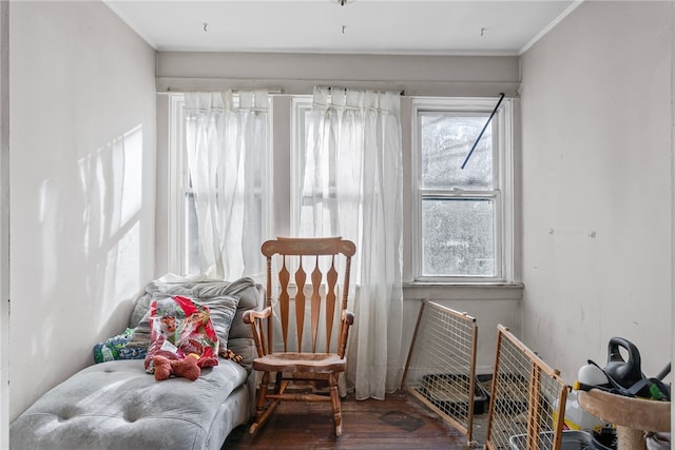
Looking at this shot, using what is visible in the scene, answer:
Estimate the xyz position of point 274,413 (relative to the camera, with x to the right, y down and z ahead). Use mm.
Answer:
(-389, 1171, 2682)

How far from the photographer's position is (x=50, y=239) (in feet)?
6.48

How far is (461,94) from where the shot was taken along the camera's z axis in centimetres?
316

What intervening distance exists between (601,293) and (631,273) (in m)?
0.25

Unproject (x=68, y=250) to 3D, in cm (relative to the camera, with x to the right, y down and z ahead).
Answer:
(-132, 12, 211)

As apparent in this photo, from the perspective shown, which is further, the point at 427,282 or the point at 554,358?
the point at 427,282

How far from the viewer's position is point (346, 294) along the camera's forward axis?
2799 mm

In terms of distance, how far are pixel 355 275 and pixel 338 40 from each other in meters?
1.63

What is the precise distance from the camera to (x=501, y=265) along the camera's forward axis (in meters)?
3.26

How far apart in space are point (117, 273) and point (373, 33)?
222 cm

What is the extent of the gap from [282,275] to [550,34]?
2.32 meters

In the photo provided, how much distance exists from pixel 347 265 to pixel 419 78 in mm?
1476

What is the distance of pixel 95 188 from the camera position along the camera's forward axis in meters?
2.35

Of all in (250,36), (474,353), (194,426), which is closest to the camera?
(194,426)

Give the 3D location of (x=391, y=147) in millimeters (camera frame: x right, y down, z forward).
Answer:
(385, -554, 3066)

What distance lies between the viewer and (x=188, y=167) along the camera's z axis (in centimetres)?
318

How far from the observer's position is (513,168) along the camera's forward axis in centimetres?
319

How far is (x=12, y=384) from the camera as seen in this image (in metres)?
1.76

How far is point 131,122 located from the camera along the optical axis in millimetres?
2756

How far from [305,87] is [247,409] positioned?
217 centimetres

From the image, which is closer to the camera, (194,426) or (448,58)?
(194,426)

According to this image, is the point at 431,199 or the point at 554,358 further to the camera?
the point at 431,199

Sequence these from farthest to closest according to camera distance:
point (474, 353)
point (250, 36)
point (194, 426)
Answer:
1. point (250, 36)
2. point (474, 353)
3. point (194, 426)
